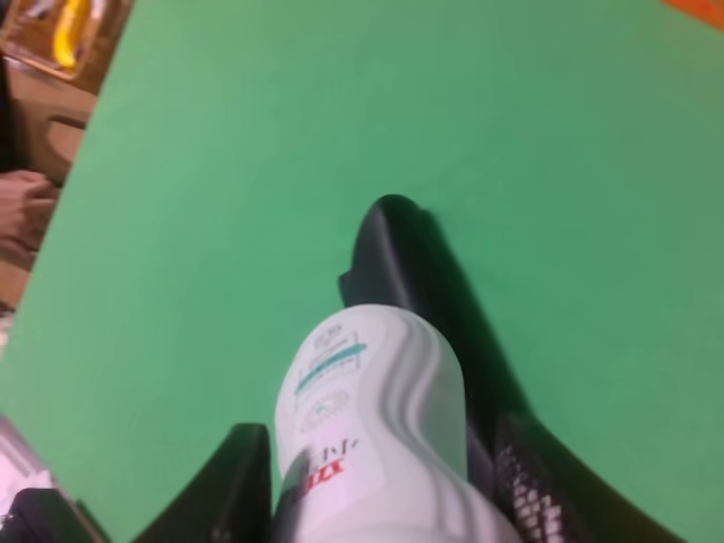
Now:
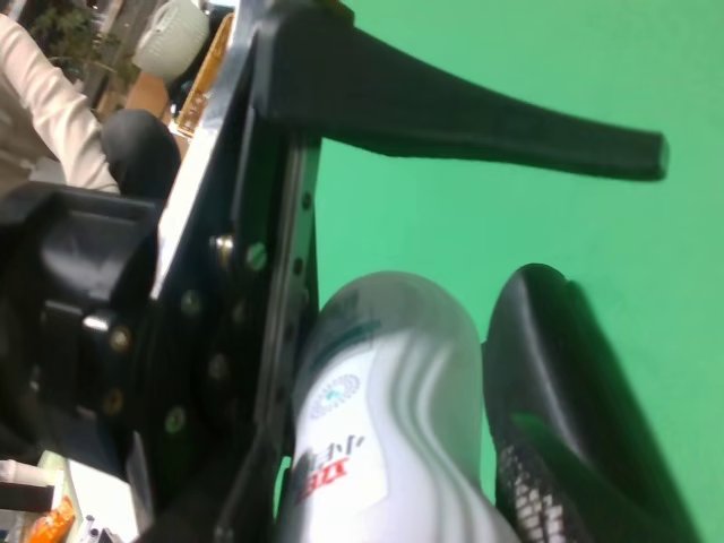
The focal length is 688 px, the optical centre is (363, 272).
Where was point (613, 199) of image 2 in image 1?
[461, 132]
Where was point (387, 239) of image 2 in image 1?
[248, 173]
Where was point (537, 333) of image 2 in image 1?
[397, 260]
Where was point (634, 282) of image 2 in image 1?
[480, 209]
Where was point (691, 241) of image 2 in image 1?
[528, 171]
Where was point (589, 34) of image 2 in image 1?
out of view
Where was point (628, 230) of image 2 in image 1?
[474, 161]
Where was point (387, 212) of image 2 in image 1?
[246, 145]
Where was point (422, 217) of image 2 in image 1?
[283, 151]
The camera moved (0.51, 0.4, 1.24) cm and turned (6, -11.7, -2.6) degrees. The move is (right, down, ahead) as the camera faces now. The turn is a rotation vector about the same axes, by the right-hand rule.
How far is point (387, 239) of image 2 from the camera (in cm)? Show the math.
In image 1: (248, 173)
Lens distortion: small
Corrected for the turn = (248, 173) rotated by (-6, 11.7, 2.6) degrees = (393, 245)
Shift in x = 393 - 387 = 6 px, too small to triangulate
Depth by eye ≈ 49.7 cm
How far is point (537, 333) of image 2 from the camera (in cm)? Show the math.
In image 1: (397, 260)
Lens distortion: small
Corrected for the turn = (397, 260) rotated by (-6, 11.7, 2.6) degrees = (541, 338)
Shift in y = 338 - 333 = 5 px, too small to triangulate
Depth by eye ≈ 35.1 cm
